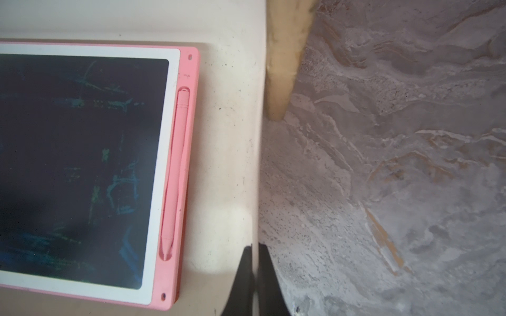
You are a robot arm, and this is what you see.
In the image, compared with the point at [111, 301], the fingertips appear higher.
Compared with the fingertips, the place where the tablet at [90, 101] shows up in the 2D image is higher.
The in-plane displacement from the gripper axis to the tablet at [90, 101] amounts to 13.3 centimeters left and 6.0 centimeters up.
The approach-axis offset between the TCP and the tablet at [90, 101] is 8.3 centimeters.
